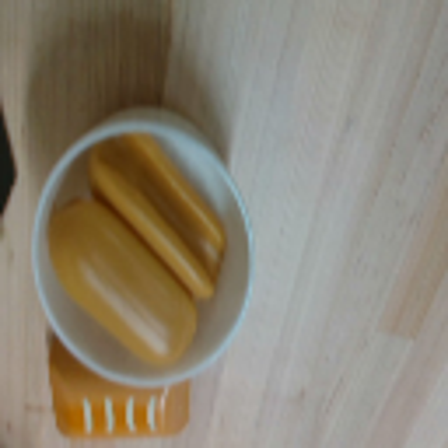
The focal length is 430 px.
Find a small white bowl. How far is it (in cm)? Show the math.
Position in the image: (218, 316)
Edge pixels: (33, 248), (250, 248)
Size in the image = 250 - 33 = 217 px
Real size ≈ 11.2 cm
Distance from the camera = focal length · real size / size in the image = 430 · 11.2 / 217 = 22.2 cm
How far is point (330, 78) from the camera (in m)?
0.240
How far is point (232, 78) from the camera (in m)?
0.238
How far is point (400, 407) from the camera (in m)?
0.336
